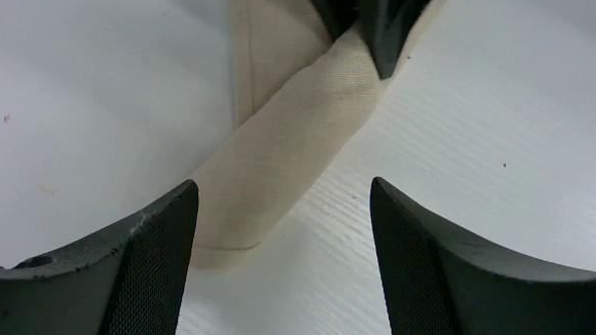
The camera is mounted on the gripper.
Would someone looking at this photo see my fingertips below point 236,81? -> yes
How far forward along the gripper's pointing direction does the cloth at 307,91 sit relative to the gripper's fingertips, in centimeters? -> 6.8 centimeters
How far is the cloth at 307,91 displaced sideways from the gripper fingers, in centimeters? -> 1.3 centimeters right
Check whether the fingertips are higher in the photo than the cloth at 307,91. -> no
